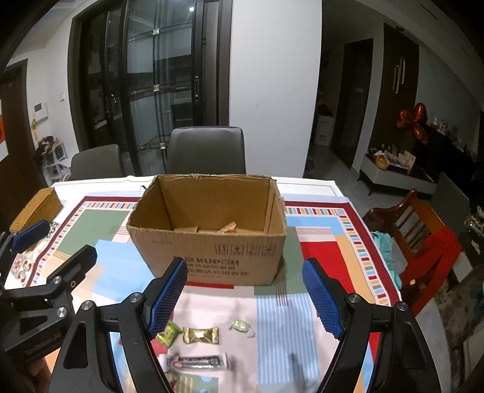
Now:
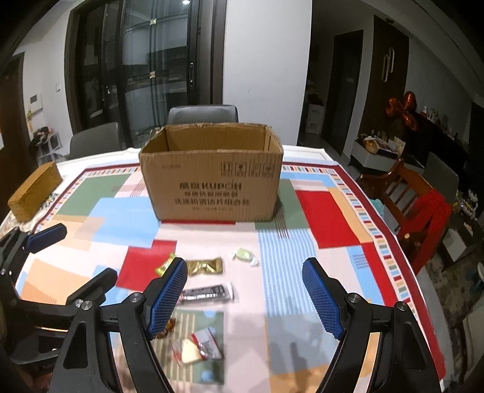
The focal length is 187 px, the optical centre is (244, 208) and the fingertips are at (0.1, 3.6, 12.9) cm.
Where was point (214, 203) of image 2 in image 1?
[211, 273]
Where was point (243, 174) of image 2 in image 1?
[240, 253]
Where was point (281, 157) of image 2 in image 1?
[283, 239]
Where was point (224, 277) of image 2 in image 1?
[220, 347]
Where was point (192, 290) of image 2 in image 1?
[190, 359]
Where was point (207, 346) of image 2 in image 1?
out of view
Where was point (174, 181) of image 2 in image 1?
[166, 254]
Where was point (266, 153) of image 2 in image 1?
[266, 236]
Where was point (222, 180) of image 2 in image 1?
[217, 257]
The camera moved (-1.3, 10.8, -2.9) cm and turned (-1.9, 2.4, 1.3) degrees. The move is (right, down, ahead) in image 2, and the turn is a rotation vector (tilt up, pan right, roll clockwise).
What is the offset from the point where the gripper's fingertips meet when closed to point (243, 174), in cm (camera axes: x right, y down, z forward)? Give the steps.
In image 1: (240, 253)
Lens distortion: small
Without the rotation = (240, 253) rotated by (1.9, -2.4, -1.3) degrees = (233, 247)
Shift in y = 247 - 174 = 73 px
Pixels from centre = 247 - 208 = 39 px
Depth = (focal length * move down - pixels from centre * move ahead) / shift = (187 * 10.8 - 39 * (-2.9)) / 73 = (2019.6 - (-113.1)) / 73 = 2132.7 / 73 = 29.2 cm
Right of the camera = (x - centre x) * depth / focal length = (243 - 244) * 29.2 / 187 = -0.2 cm
Down from the camera = (y - centre y) * depth / focal length = (174 - 208) * 29.2 / 187 = -5.3 cm
Offset = (right, down, depth) - fingertips = (-0.2, -5.3, 29.2) - (0.1, 3.6, 12.9) = (-0.3, -8.9, 16.3) cm
Between the fingers? no
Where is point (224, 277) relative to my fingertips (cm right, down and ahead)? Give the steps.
In image 1: (220, 347)
Lens distortion: too large to triangulate
Estimated depth ≈ 26.9 cm
Right of the camera ≈ -3.1 cm
Down from the camera ≈ 10.6 cm
Offset = (right, down, depth) - fingertips = (-3.1, 10.6, 26.9) - (0.1, 3.6, 12.9) = (-3.2, 7.0, 14.0) cm
Between the fingers? no
